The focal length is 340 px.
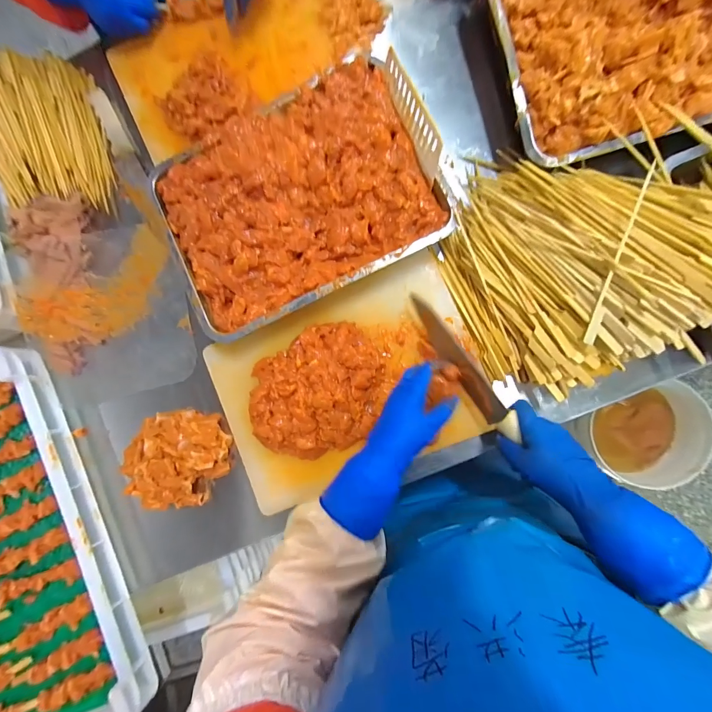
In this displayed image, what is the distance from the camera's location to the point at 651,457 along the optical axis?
100.7 cm

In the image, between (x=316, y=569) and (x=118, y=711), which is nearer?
(x=316, y=569)

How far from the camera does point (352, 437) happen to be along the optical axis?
493 mm

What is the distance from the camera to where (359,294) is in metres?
0.539

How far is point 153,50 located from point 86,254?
1.160 feet

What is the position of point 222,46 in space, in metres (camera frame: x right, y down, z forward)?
(-0.221, -0.512, 0.569)

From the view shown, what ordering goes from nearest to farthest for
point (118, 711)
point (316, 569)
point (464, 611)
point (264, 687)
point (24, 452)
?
point (464, 611)
point (264, 687)
point (316, 569)
point (118, 711)
point (24, 452)

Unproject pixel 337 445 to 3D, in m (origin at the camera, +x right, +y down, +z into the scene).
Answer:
(-0.027, 0.130, 0.499)

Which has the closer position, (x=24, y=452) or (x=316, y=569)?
(x=316, y=569)

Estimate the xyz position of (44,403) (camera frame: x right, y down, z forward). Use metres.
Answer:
(-0.504, 0.077, 0.556)

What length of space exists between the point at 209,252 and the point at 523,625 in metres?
0.524

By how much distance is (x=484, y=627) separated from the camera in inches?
8.02

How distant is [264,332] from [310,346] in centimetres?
9.5

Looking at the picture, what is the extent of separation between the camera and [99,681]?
0.539m

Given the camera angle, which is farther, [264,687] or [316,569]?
[316,569]

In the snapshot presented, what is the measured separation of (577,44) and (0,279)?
860 mm

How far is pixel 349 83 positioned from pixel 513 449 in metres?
0.527

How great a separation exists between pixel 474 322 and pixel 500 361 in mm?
64

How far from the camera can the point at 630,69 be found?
1.300 ft

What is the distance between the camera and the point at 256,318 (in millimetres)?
486

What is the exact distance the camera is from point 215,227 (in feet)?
1.627

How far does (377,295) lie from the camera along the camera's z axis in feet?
1.750

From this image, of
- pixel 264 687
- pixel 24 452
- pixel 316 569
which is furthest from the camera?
pixel 24 452
